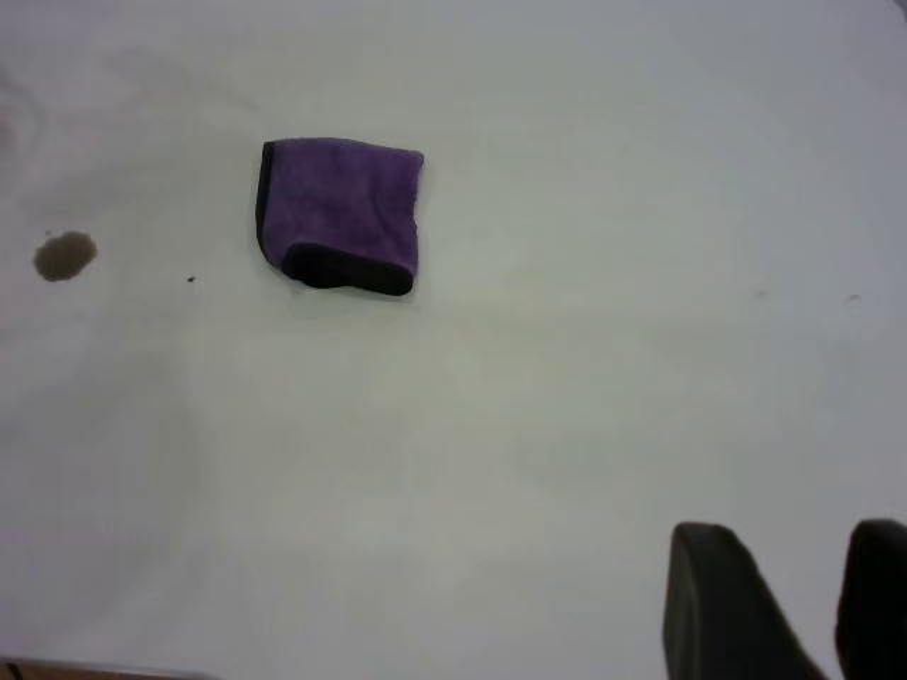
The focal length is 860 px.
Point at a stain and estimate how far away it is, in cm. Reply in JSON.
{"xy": [67, 254], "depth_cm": 57.6}
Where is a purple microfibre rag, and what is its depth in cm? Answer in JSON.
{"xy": [335, 220], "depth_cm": 58.4}
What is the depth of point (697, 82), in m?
0.655
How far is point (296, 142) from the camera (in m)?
0.621
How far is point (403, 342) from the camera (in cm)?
54.2
